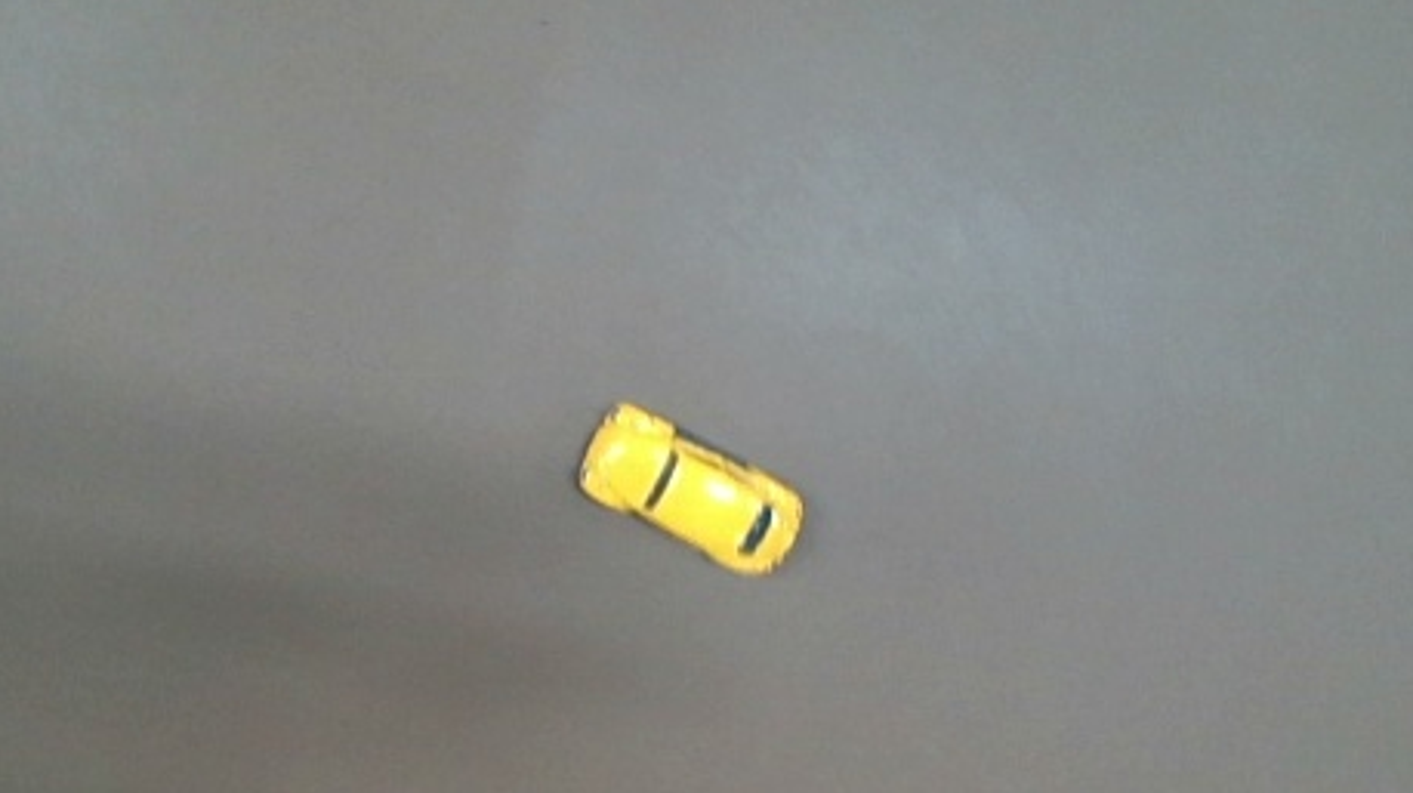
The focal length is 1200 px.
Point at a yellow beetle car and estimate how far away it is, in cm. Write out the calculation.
Position in the image: (646, 467)
Endpoints: (594, 441), (792, 543)
Size in pixels = √((792 − 594)² + (543 − 441)²) = 223 px
Real size ≈ 10.3 cm
Depth = focal length × real size ÷ size in pixels = 1200 × 10.3 ÷ 223 = 55.4 cm
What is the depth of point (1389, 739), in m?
0.586
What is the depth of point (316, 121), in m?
0.559
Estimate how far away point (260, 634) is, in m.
0.606
